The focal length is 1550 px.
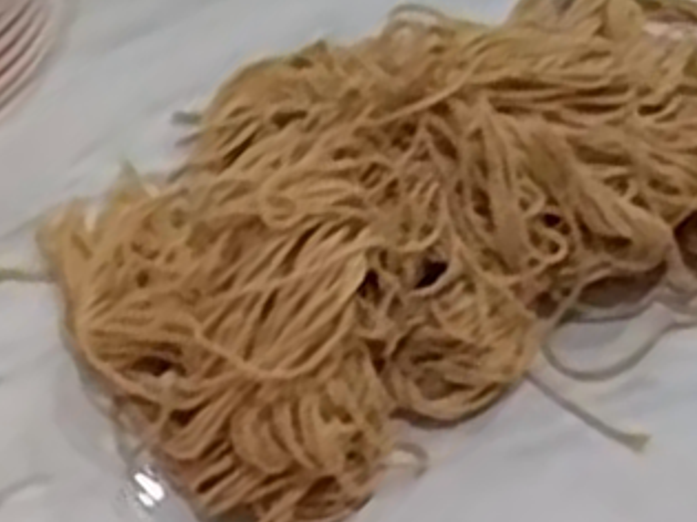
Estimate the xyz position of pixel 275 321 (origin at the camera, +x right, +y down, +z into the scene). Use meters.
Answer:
(-0.020, 0.016, 0.419)

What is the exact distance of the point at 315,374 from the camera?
42.2 cm

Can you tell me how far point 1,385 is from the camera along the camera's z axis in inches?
18.77

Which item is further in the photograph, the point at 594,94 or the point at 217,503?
the point at 594,94

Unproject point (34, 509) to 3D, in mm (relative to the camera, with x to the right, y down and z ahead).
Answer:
(-91, 72, 451)

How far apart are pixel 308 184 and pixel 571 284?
0.100m

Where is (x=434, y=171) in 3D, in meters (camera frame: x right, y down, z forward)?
(0.025, -0.026, 0.459)

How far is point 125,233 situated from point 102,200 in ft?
0.131

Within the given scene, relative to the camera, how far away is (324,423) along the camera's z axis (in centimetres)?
42.3

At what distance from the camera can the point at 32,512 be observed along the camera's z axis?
0.450 metres

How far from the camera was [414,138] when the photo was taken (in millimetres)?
459

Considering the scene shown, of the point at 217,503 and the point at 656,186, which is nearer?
the point at 217,503

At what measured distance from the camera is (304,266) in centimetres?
42.1

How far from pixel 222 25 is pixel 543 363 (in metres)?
0.192

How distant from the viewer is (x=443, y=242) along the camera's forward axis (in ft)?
1.507

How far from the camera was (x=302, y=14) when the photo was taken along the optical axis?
0.600 meters

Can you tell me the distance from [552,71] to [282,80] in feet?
0.309

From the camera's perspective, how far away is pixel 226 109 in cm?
51.7

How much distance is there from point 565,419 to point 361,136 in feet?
0.349

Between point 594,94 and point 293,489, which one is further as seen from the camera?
point 594,94

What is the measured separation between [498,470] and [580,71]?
0.125 metres
